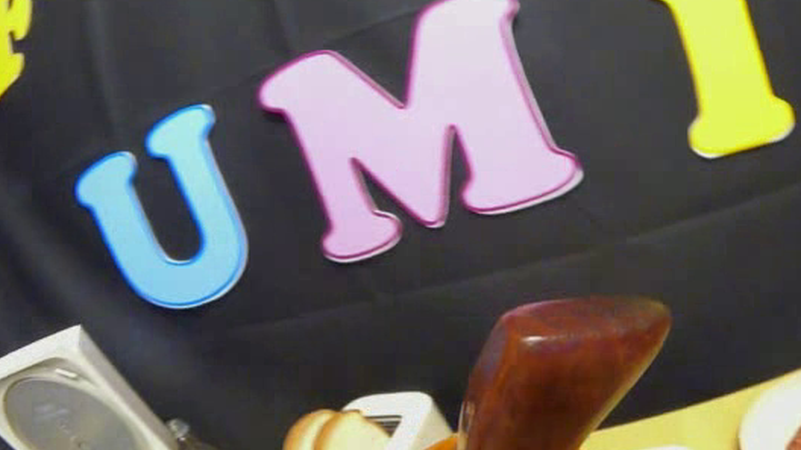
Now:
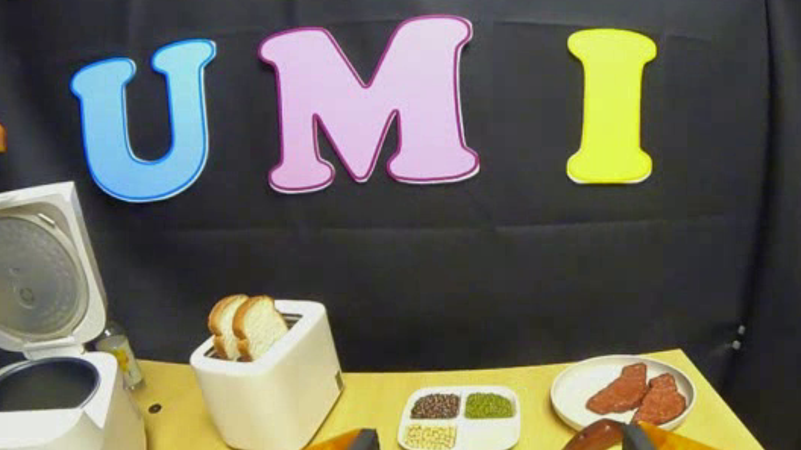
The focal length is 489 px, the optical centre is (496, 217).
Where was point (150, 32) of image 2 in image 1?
[135, 114]
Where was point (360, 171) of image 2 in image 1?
[431, 214]
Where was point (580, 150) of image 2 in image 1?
[700, 115]
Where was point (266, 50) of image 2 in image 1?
[268, 97]
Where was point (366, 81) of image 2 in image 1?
[401, 99]
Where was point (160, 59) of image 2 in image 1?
[155, 143]
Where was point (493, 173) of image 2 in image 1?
[600, 173]
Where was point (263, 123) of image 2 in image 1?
[294, 185]
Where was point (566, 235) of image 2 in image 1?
[709, 227]
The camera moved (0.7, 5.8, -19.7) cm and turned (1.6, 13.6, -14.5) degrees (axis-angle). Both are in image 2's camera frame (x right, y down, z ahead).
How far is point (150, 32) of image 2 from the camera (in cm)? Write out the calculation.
In image 1: (135, 114)
Lens distortion: too large to triangulate
Depth by eye ≈ 63.5 cm
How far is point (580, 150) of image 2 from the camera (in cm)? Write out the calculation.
In image 1: (700, 115)
Lens distortion: too large to triangulate
Depth by eye ≈ 83.8 cm
